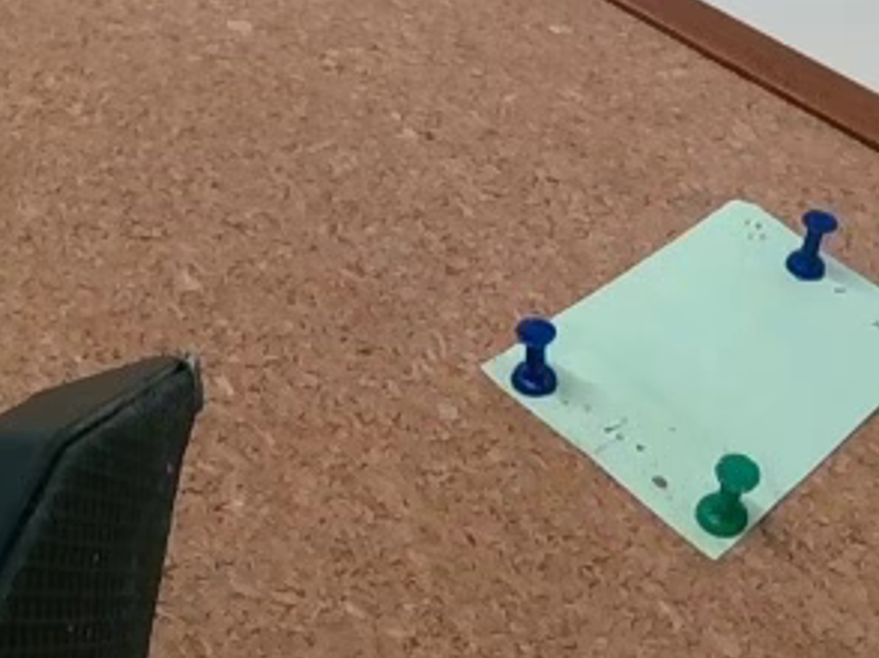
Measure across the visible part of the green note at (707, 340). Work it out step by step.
Actual size ~ 5.0 cm
Edges: (635, 268), (826, 458)
Apparent size = sqrt((826 - 635)**2 + (458 - 268)**2) = 269 px
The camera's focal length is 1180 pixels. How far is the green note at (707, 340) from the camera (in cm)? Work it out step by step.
Distance = focal length * actual size / apparent size = 1180 * 5.0 / 269 = 21.9 cm
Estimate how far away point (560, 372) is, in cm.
19.9
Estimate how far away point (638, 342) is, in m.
0.21
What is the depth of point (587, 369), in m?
0.20
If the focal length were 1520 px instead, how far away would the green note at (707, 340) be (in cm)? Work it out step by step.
Distance = focal length * actual size / apparent size = 1520 * 5.0 / 269 = 28.3 cm
